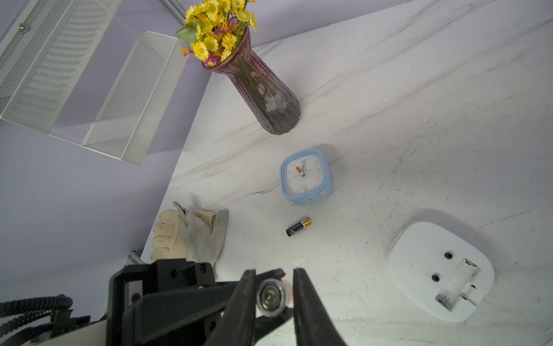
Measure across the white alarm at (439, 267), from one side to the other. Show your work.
Actual size ≈ 9.0 cm
Opposite edges: (416, 303), (460, 237)
Size in the image = √((460 - 416)² + (303 - 237)²) = 79 px
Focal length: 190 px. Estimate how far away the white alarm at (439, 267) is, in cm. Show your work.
Depth = focal length · actual size / size in the image = 190 · 9.0 / 79 = 21.6 cm
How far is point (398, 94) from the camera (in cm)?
36.0
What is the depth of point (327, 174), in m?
0.34
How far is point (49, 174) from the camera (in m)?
0.46
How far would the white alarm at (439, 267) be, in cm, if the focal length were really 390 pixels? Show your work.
Depth = focal length · actual size / size in the image = 390 · 9.0 / 79 = 44.4 cm
